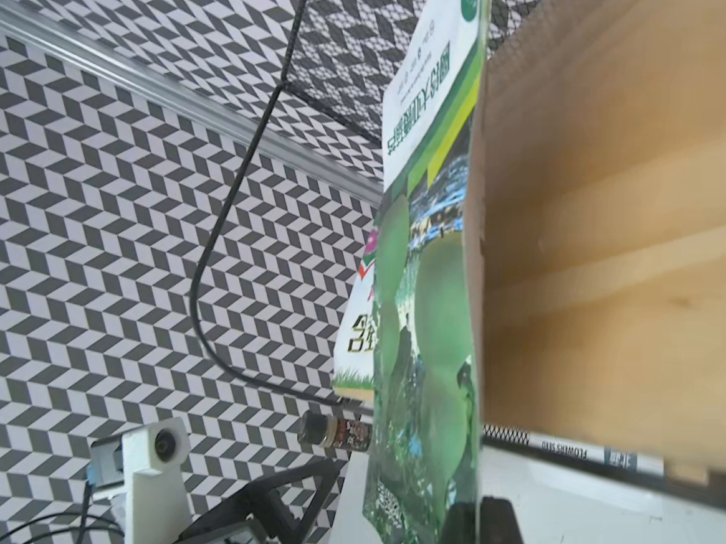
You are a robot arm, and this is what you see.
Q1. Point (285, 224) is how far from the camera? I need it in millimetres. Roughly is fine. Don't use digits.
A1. eight hundred eleven millimetres

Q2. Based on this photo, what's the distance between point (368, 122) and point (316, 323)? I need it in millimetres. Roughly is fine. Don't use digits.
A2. three hundred seventy millimetres

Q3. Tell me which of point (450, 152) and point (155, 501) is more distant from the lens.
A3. point (155, 501)

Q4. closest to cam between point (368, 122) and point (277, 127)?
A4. point (368, 122)

